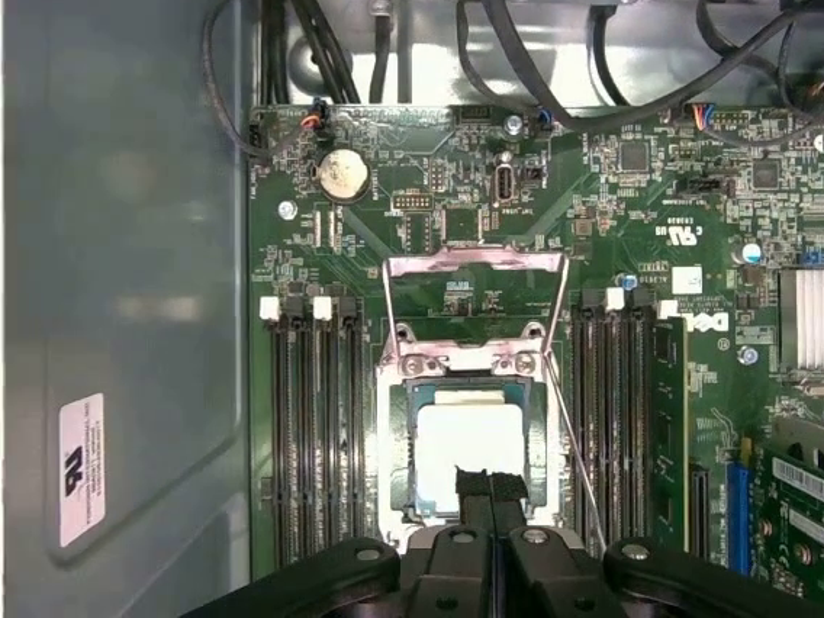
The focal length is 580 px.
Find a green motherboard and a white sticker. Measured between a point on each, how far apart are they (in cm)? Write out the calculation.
Green motherboard: at (659, 266), depth ≈ 24.8 cm
White sticker: at (83, 509), depth ≈ 12.9 cm
Offset in the image plane ≈ 18.1 cm
Depth offset = 24.8 − 12.9 = 11.9 cm
Straight-line distance = √(offset in the image plane² + depth offset²) = √(18.1² + 11.9²) = 21.7 cm
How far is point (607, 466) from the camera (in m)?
0.243
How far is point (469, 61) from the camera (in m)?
0.259
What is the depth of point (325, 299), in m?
0.223
